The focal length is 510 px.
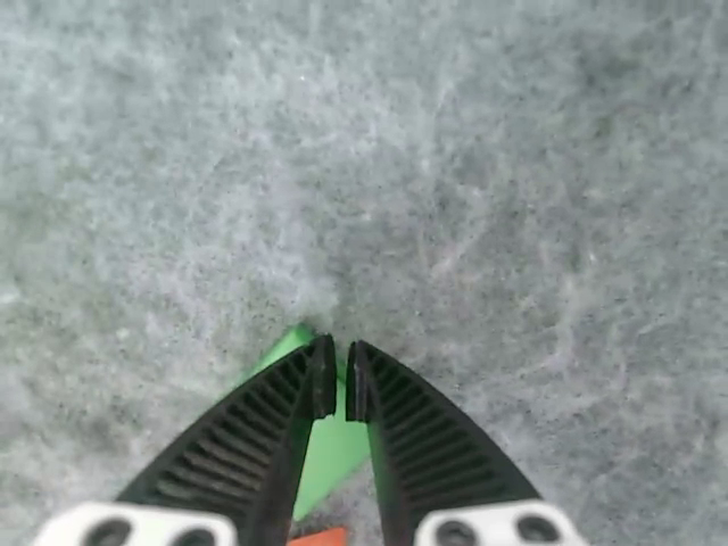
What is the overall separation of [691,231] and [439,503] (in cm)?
9.4

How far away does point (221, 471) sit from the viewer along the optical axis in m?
0.086

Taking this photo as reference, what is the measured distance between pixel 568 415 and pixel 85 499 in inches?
5.14

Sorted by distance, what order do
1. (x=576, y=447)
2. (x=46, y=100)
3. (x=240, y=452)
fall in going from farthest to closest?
(x=576, y=447), (x=46, y=100), (x=240, y=452)

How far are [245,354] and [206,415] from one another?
34 millimetres

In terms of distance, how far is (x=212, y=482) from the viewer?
0.084m

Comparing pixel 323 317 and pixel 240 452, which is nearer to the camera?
pixel 240 452

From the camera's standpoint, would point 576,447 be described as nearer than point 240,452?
No

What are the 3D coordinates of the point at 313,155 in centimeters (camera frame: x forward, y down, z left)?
(12.0, -2.8, 1.5)

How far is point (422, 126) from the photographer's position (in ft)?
0.392

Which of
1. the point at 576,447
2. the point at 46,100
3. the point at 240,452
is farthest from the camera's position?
the point at 576,447

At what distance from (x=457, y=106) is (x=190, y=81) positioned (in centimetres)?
6.1

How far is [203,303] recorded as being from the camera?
0.417 ft

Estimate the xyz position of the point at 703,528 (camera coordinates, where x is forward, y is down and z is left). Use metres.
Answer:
(0.145, 0.072, -0.093)

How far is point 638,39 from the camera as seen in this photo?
4.61 inches

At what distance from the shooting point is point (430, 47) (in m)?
0.116

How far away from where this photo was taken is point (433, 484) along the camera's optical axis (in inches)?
3.34

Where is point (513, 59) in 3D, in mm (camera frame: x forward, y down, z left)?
(117, -49, -31)

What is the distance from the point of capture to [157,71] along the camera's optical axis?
0.116 m

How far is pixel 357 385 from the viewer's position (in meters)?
0.113

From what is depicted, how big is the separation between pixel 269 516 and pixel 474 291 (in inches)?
2.79

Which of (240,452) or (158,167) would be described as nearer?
(240,452)

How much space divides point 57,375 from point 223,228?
0.189 feet
